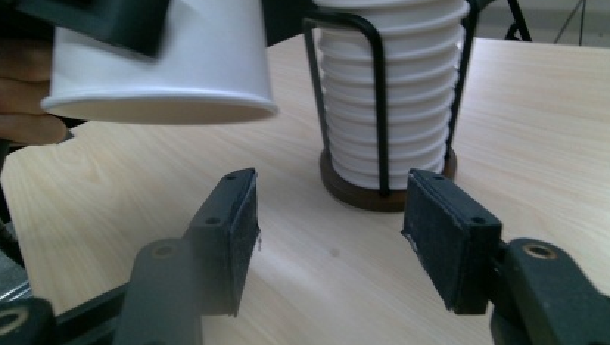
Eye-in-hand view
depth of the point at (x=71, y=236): 25.2 cm.
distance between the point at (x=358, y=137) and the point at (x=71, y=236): 23.6 cm.
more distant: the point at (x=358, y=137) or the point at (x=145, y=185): The point at (x=145, y=185).
